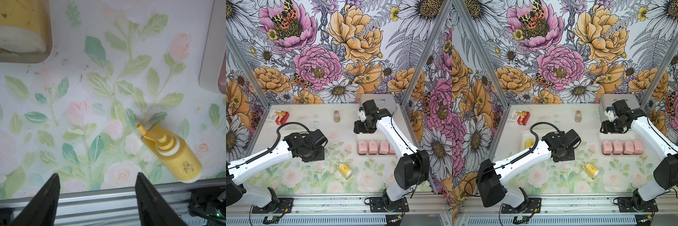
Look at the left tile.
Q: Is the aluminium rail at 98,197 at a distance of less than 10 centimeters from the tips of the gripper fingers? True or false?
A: False.
